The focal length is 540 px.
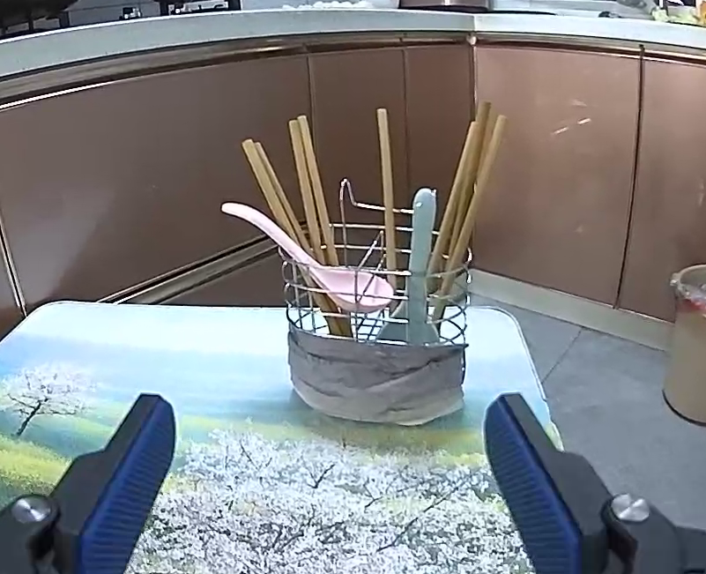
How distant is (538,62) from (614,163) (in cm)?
30.6

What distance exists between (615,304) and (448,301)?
1070 millimetres

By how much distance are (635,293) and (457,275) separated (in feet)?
3.444

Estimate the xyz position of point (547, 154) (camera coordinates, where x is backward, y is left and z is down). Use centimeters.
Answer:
(-126.4, -49.0, -32.5)

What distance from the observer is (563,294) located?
4.549ft

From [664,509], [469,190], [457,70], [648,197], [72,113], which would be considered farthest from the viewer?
[457,70]

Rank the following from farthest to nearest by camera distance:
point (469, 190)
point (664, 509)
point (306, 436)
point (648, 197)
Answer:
point (648, 197)
point (664, 509)
point (306, 436)
point (469, 190)

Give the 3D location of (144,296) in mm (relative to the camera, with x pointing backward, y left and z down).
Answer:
(-760, 307, 17)

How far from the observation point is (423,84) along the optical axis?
1.156m

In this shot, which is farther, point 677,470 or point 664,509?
point 677,470

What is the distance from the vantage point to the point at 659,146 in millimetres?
1063

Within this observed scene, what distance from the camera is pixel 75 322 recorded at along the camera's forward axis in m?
0.597

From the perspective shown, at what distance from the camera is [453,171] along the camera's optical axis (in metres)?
1.349

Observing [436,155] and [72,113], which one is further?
[436,155]

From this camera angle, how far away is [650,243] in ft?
3.823

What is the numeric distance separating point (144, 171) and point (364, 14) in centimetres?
53.1

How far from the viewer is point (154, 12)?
3.796ft

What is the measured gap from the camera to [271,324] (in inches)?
23.18

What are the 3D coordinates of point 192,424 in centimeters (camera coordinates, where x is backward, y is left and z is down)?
(-44.0, 13.6, 11.9)

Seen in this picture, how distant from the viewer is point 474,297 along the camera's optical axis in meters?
1.581

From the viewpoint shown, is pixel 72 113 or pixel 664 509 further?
pixel 664 509

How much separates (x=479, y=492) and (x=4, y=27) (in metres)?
0.953

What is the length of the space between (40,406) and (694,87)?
1.282m
